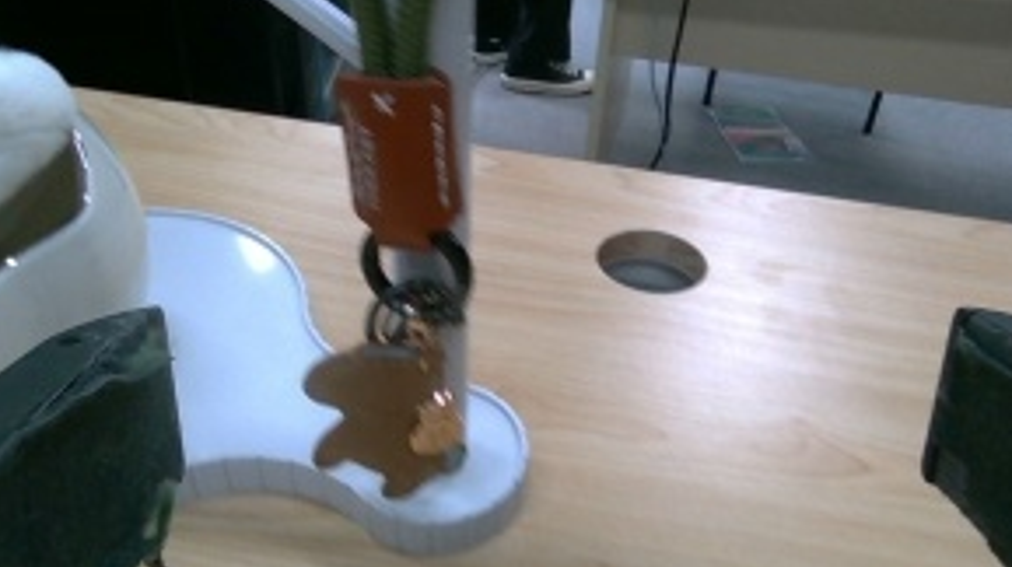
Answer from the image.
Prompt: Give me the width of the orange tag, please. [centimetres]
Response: 2.1 cm

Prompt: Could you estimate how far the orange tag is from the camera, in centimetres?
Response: 14.5 cm

